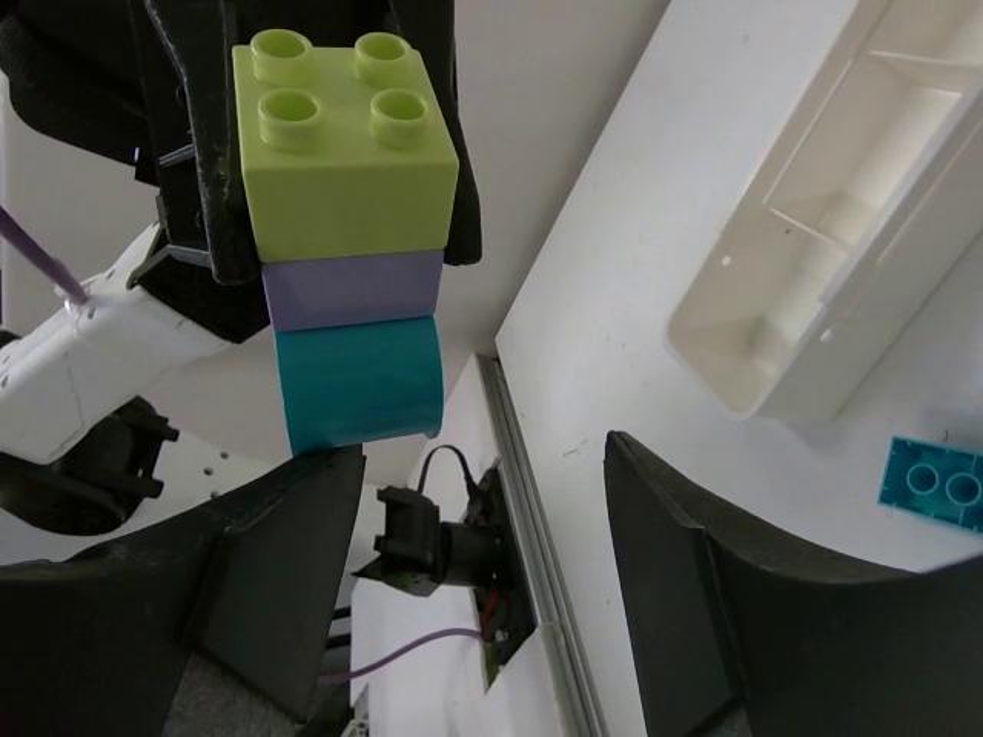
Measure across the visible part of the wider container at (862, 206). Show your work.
Real span ≈ 10.5 cm
Opposite edges: (770, 155), (953, 265)
Apparent span = √((953 − 770)² + (265 − 155)²) = 214 px
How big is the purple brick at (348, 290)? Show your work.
Real span ≈ 3.0 cm
Opposite edges: (268, 298), (438, 282)
Apparent span = √((438 − 268)² + (298 − 282)²) = 171 px
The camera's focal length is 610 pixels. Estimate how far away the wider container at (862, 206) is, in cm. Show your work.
Depth = focal length × real span / apparent span = 610 × 10.5 / 214 = 29.9 cm
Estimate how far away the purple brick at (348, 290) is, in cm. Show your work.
Depth = focal length × real span / apparent span = 610 × 3.0 / 171 = 10.7 cm
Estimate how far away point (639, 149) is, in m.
0.566
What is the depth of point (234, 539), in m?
0.081
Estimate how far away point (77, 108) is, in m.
0.224
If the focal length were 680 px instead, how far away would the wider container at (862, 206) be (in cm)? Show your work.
Depth = focal length × real span / apparent span = 680 × 10.5 / 214 = 33.4 cm
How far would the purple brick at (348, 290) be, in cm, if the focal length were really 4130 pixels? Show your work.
Depth = focal length × real span / apparent span = 4130 × 3.0 / 171 = 72.5 cm
